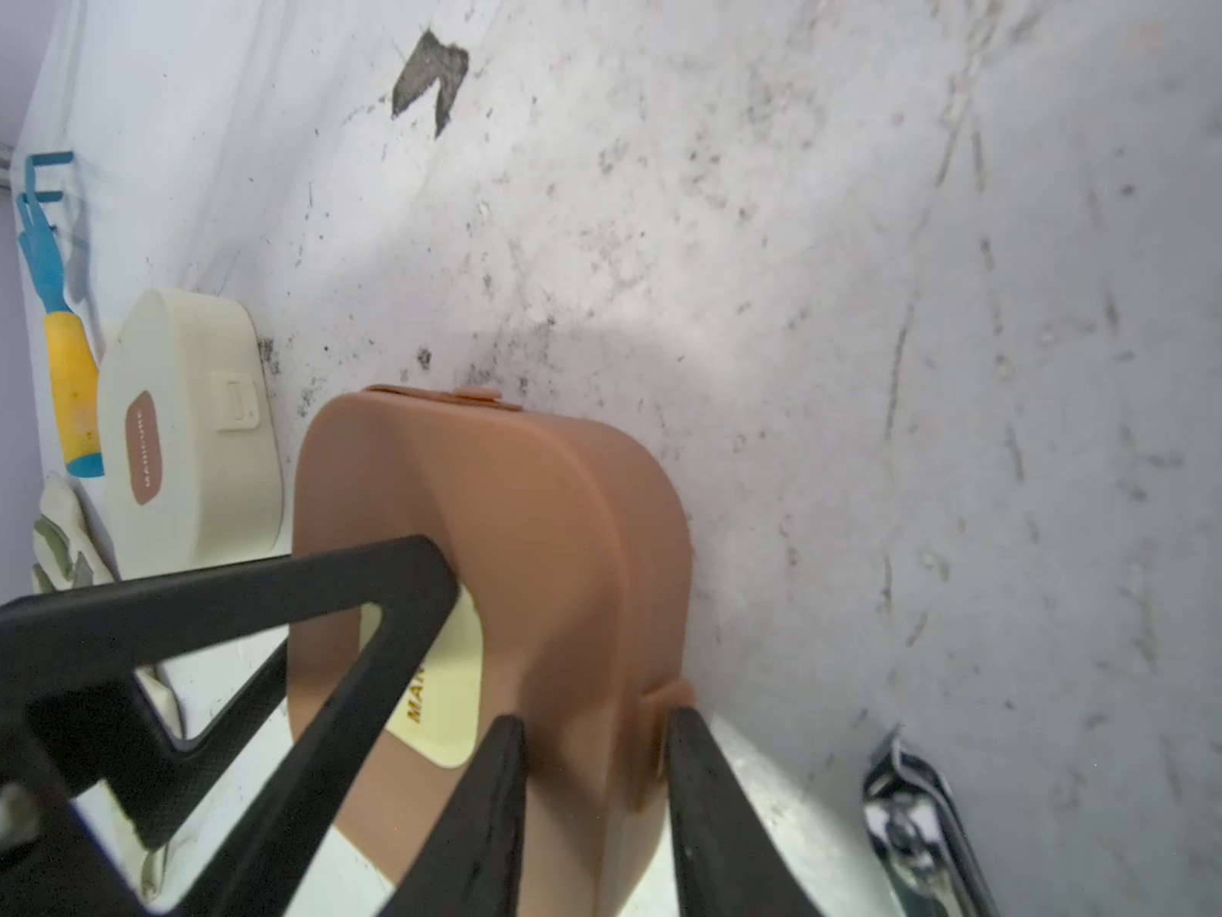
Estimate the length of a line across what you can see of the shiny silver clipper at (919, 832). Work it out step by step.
True size ≈ 1.3 cm
Opposite edges: (874, 851), (959, 817)
Size in pixels = √((959 - 874)² + (851 - 817)²) = 92 px
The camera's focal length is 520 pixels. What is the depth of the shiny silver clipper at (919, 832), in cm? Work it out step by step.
Distance from the camera = focal length · true size / size in pixels = 520 · 1.3 / 92 = 7.3 cm
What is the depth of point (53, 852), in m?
0.064
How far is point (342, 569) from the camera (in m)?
0.091
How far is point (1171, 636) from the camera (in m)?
0.067
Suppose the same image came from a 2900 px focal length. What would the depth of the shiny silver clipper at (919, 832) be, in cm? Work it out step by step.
Distance from the camera = focal length · true size / size in pixels = 2900 · 1.3 / 92 = 41.0 cm
